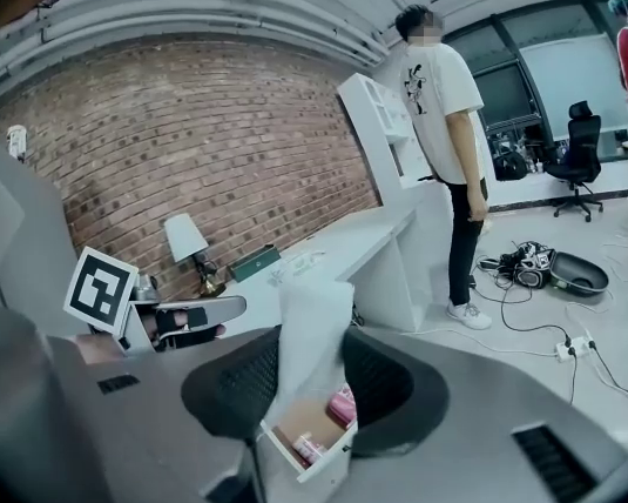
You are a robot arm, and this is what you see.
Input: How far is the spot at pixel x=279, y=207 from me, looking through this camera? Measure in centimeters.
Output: Roughly 112.5 centimeters.
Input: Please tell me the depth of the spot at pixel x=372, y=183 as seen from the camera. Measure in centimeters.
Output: Approximately 179.7 centimeters.
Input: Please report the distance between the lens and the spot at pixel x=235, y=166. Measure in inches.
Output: Close to 37.0 inches.
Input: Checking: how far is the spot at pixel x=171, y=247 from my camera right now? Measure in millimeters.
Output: That's 664 millimeters.
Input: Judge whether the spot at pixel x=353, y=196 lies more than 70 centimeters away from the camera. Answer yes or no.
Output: Yes
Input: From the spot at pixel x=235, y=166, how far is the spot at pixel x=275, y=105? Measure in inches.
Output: I'd say 25.9 inches.
